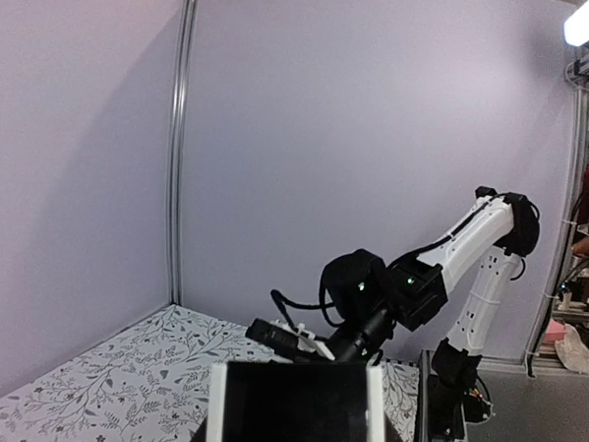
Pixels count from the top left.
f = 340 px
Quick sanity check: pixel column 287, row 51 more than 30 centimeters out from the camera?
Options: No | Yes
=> Yes
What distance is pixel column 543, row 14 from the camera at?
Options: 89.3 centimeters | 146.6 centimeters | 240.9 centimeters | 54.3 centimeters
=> 54.3 centimeters
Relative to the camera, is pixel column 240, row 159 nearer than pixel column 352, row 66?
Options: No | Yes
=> No
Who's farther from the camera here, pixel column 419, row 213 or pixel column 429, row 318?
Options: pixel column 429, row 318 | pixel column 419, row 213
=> pixel column 419, row 213
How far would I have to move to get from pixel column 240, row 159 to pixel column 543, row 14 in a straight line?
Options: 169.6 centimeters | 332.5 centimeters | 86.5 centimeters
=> 86.5 centimeters
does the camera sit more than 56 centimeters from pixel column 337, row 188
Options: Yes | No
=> Yes
